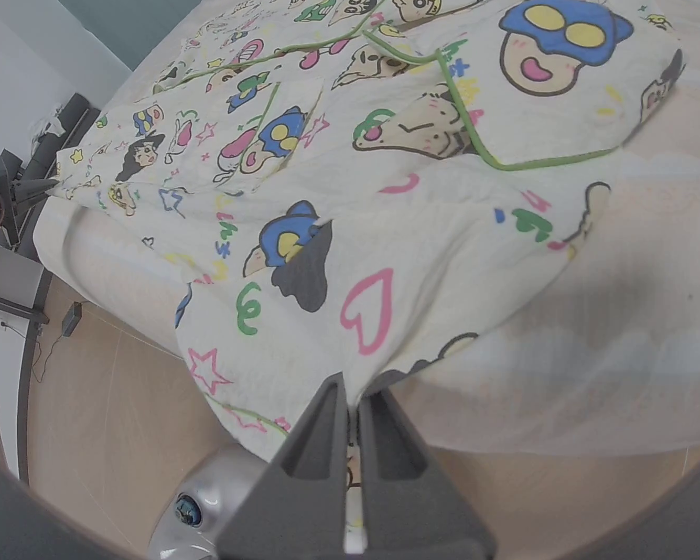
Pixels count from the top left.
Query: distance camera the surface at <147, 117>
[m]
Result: ~0.223 m
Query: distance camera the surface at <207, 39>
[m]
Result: ~0.291 m
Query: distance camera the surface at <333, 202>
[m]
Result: ~0.106 m
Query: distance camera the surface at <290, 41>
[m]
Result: ~0.181 m
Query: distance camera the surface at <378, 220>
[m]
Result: ~0.092 m
